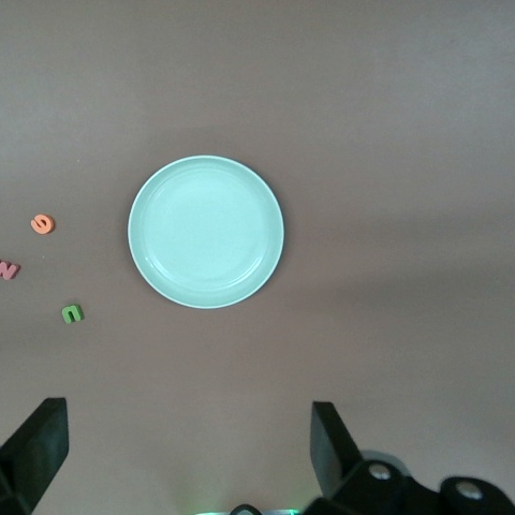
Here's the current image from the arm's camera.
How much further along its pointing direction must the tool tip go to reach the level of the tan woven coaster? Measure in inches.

tan woven coaster not visible

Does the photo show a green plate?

yes

